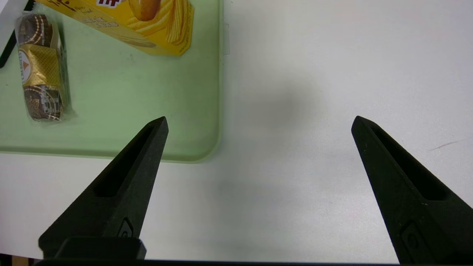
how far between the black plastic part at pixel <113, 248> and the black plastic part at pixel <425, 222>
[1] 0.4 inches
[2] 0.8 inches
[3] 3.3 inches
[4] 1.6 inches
3
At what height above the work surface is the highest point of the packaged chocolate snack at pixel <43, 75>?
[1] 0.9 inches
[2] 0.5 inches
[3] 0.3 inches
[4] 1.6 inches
4
